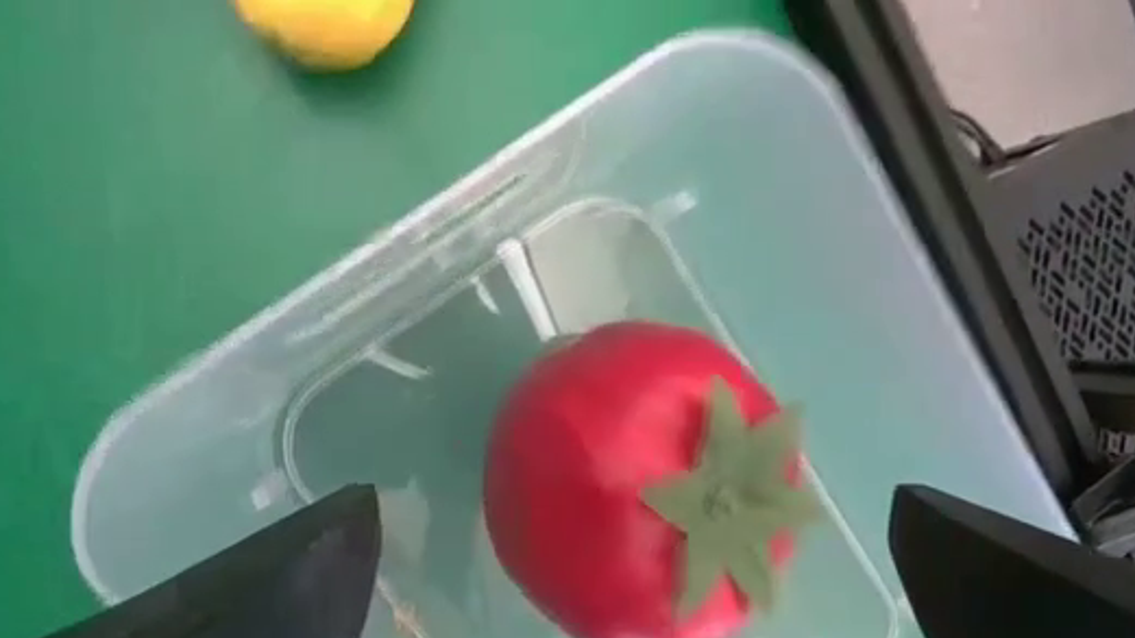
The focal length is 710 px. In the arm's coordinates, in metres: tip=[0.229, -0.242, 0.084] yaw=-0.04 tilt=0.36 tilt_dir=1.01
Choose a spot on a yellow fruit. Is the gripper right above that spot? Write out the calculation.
Yellow fruit: pixel (336, 35)
Spot straight below the gripper: (615, 501)
Error right in the image ≈ -0.050 m
Error up in the image ≈ 0.091 m
Image right, in the arm's axes = (cos(yaw), sin(yaw)) = (cos(-0.04), sin(-0.04)) = (0.999, -0.040)
Image up, in the arm's axes = (-sin(yaw), cos(yaw)) = (0.040, 0.999)
Move = error right · image right + error up · image up = -0.050 · (0.999, -0.040) + 0.091 · (0.040, 0.999) = (-0.046, 0.093) m
New position = tip + move = (0.229, -0.242) + (-0.046, 0.093) = (0.183, -0.149) m
Length of the move = √((-0.046)² + 0.093²) = 0.104 m
Lined up (within 0.02 m)? 0.104 ≥ 0.02, so no
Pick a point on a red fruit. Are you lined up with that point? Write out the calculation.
Red fruit: pixel (641, 425)
Spot straight below the gripper: (615, 501)
Error right in the image ≈ 0.005 m
Error up in the image ≈ 0.013 m
Image right, in the arm's axes = (cos(yaw), sin(yaw)) = (cos(-0.04), sin(-0.04)) = (0.999, -0.040)
Image up, in the arm's axes = (-sin(yaw), cos(yaw)) = (0.040, 0.999)
Move = error right · image right + error up · image up = 0.005 · (0.999, -0.040) + 0.013 · (0.040, 0.999) = (0.006, 0.013) m
New position = tip + move = (0.229, -0.242) + (0.006, 0.013) = (0.235, -0.229) m
Length of the move = √(0.006² + 0.013²) = 0.014 m
Lined up (within 0.02 m)? 0.014 < 0.02, so yes
